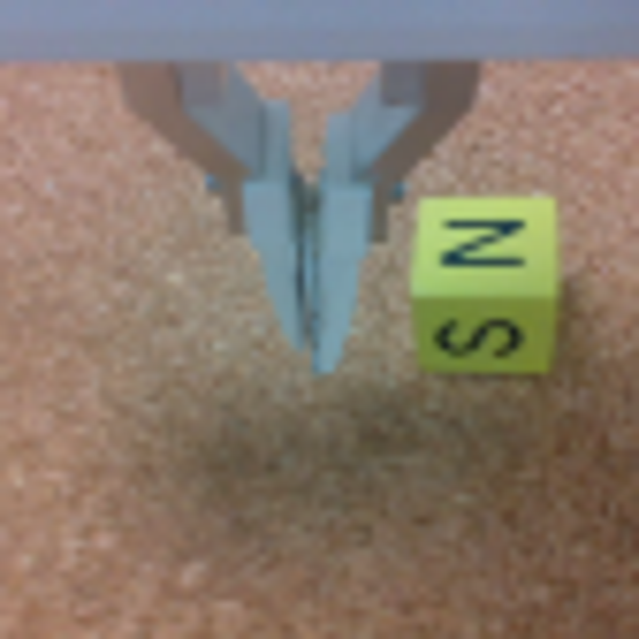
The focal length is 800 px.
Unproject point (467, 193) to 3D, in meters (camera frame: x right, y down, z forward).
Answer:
(0.045, -0.040, 0.255)

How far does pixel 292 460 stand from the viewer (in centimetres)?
20.5

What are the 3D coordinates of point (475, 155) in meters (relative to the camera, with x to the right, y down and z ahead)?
(0.049, -0.055, 0.266)

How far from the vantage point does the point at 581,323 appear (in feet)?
0.72

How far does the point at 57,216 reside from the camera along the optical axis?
0.28 meters

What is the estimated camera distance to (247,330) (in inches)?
9.22

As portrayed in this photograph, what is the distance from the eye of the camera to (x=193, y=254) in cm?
25.7

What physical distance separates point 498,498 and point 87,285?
14.3 centimetres

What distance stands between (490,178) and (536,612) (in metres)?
0.14

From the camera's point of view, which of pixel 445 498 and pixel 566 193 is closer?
pixel 445 498

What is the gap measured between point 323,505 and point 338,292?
5.9 cm

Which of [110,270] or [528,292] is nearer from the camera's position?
[528,292]

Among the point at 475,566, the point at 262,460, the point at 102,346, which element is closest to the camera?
the point at 475,566

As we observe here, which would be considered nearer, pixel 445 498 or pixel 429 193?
pixel 445 498

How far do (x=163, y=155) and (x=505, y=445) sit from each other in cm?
16.4

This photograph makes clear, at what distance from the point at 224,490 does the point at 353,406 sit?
4.0 centimetres

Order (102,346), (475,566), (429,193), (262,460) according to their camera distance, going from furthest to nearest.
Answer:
1. (429,193)
2. (102,346)
3. (262,460)
4. (475,566)

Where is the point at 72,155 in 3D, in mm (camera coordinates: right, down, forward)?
(-94, -61, 296)

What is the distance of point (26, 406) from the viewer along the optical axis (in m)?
0.23

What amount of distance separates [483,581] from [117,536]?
89mm

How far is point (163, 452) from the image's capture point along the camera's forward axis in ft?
0.70

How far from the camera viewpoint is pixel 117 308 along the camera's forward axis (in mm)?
247

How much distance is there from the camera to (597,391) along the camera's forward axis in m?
0.20
